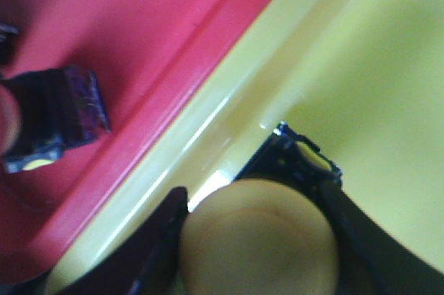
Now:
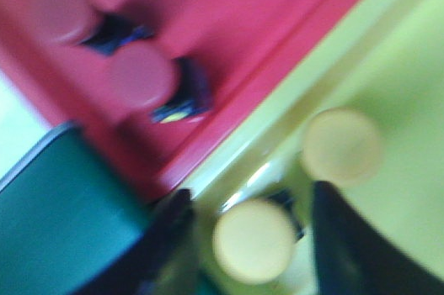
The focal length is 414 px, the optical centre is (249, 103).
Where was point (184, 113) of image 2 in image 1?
[53, 157]
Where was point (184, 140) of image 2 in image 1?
[78, 178]
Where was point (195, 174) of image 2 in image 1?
[84, 237]
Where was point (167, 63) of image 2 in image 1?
out of view
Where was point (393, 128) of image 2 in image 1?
[357, 135]
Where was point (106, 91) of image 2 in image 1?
out of view
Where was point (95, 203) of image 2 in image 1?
out of view
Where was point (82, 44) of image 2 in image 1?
out of view
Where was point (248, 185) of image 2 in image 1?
hidden
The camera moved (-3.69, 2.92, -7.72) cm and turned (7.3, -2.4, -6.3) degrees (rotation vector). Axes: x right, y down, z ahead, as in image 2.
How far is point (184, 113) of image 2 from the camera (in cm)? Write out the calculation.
In image 1: (53, 157)
Lens distortion: small
Without the rotation = (53, 157) rotated by (-7.3, 2.4, 6.3) degrees = (62, 189)
Shift in x = 62 - 184 = -122 px
Pixels from centre = 62 - 249 = -187 px
Depth = (focal length · move right - pixels from centre · move ahead) / shift = (414 · (-3.69) - (-187) · (-7.72)) / (-122) = (-1527.66 - 1443.64) / (-122) = -2971.3 / (-122) = 24.4 cm
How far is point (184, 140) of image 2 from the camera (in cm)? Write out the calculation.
In image 1: (78, 178)
Lens distortion: small
Without the rotation = (78, 178) rotated by (-7.3, 2.4, 6.3) degrees = (83, 213)
Shift in x = 83 - 184 = -101 px
Pixels from centre = 83 - 249 = -166 px
Depth = (focal length · move right - pixels from centre · move ahead) / shift = (414 · (-3.69) - (-166) · (-7.72)) / (-101) = (-1527.66 - 1281.52) / (-101) = -2809.18 / (-101) = 27.8 cm
